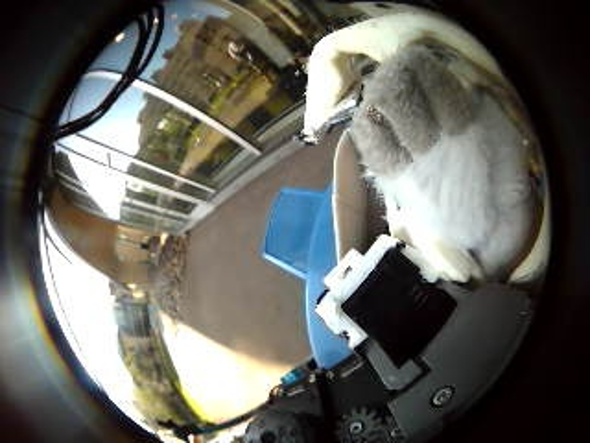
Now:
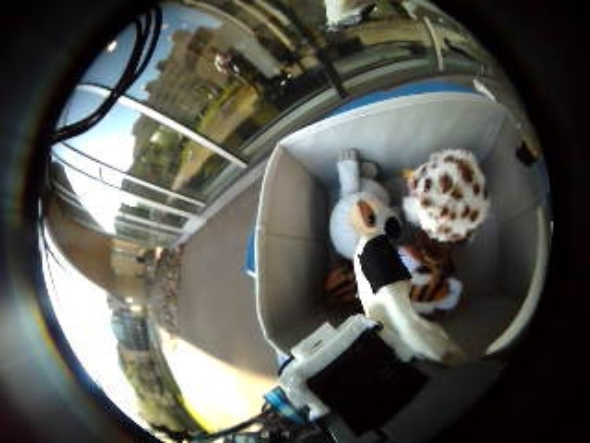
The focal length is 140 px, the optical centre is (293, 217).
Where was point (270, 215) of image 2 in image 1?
[342, 188]
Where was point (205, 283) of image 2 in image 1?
[212, 268]
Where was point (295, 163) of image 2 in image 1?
[352, 149]
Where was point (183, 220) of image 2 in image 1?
[191, 206]
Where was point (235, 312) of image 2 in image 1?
[242, 298]
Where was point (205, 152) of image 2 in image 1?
[215, 138]
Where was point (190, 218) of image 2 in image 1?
[199, 204]
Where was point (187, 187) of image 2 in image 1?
[196, 172]
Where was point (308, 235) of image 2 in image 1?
[359, 211]
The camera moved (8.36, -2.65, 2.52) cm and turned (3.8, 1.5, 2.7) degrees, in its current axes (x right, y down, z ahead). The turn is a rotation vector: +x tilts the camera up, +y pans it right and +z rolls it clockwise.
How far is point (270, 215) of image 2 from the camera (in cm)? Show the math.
Match in image 1: (342, 188)
Lens distortion: small
Without the rotation = (342, 188) rotated by (-3.8, -1.5, -2.7) degrees = (336, 196)
Parallax in x = 336 - 270 = 66 px
Pixels from centre = 336 - 293 = 43 px
Depth = (focal length × move right - pixels from centre × move ahead) / parallax = (140 × 8.36 - 43 × 2.52) / 66 = (1170.4 - 108.36) / 66 = 1062.04 / 66 = 16.1 cm
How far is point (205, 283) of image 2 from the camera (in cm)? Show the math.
Match in image 1: (212, 268)
Lens distortion: too large to triangulate
Depth by eye ≈ 194.1 cm
